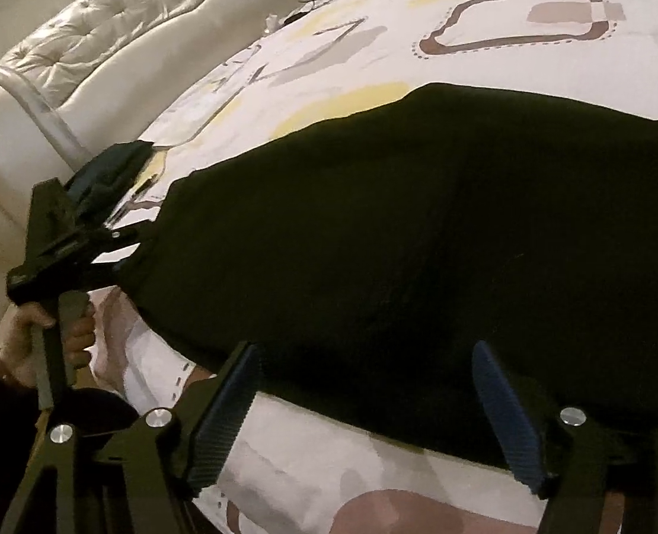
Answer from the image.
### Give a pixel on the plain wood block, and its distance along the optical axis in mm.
no plain wood block in this image

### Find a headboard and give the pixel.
(129,28)

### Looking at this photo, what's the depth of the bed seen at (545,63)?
246 millimetres

